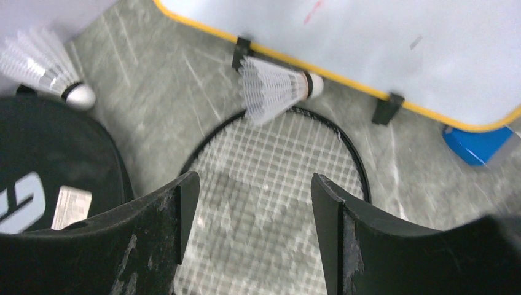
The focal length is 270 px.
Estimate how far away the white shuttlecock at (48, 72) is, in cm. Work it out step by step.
True size ~ 5.3 cm
Edge pixels: (40, 90), (62, 44)
Apparent size = sqrt((62 - 40)**2 + (90 - 44)**2) = 51 px
Distance from the camera = focal length * true size / apparent size = 270 * 5.3 / 51 = 28.1 cm
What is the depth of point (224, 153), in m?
0.28
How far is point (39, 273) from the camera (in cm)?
4.9
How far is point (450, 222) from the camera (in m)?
0.26
